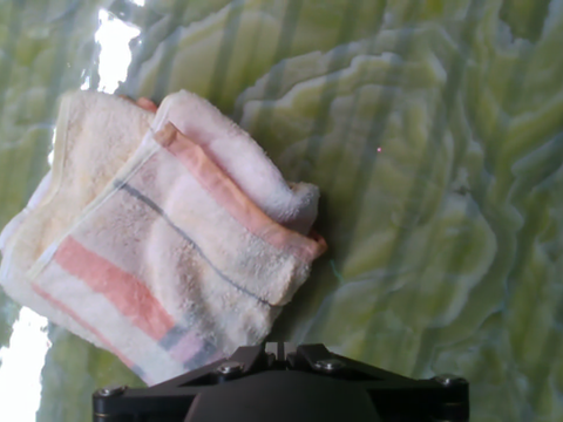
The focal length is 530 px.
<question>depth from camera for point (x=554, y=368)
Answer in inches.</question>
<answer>The estimated depth of point (x=554, y=368) from the camera is 14.7 inches.</answer>
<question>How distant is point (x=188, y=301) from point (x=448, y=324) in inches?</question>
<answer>The vector from point (x=448, y=324) to point (x=188, y=301) has a length of 7.3 inches.</answer>
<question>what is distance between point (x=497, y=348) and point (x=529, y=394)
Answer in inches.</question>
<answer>Straight-line distance, point (x=497, y=348) to point (x=529, y=394): 1.6 inches.</answer>
